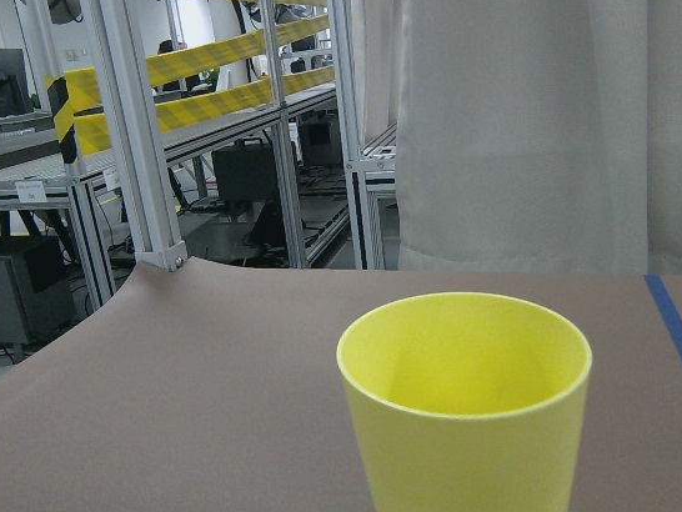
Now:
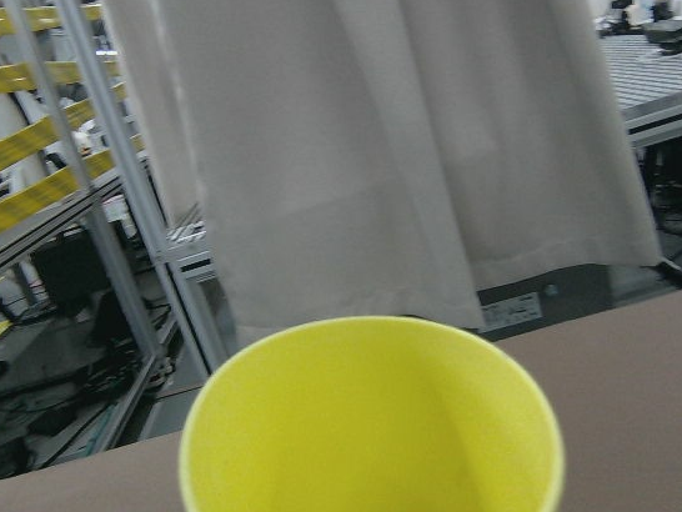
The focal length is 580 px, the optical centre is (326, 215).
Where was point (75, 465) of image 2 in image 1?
[301, 273]
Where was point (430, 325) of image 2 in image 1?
moved
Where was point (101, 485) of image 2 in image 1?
[324, 289]
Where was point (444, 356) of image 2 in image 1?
moved
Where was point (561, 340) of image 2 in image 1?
out of view
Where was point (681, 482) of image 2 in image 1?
out of view
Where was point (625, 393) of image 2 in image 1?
out of view
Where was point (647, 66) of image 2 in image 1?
out of view
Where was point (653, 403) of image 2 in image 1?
out of view
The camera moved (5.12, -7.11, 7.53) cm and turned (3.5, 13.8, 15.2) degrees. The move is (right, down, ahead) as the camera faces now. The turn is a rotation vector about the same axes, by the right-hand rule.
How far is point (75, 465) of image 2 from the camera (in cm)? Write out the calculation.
Match in image 1: (301, 273)
Lens distortion: small
Corrected for the turn = (301, 273) rotated by (-3.5, -13.8, -15.2) degrees = (180, 335)
Disparity in y = 335 - 465 = -130 px
Pixels from centre = 335 - 215 = 120 px
Depth = (focal length · move down - pixels from centre · move ahead) / disparity = (580 · (-7.11) - 120 · 7.53) / (-130) = (-4123.8 - 903.6) / (-130) = -5027.4 / (-130) = 38.7 cm
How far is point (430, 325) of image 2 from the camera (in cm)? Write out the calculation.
Match in image 1: it moved, so can't triangulate
Depth ≈ 14.3 cm
